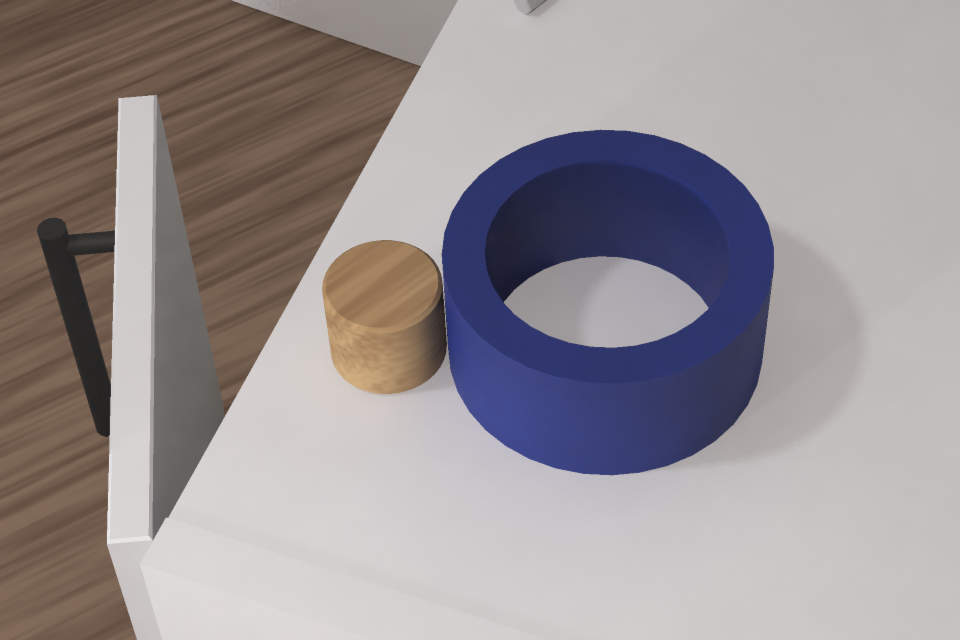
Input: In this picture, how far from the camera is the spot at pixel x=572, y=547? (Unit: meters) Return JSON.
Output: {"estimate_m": 0.639}
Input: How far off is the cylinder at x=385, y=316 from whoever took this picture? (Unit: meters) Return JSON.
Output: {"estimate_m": 0.653}
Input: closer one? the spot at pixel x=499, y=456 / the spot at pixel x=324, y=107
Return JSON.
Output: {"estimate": "spot at pixel x=499, y=456"}
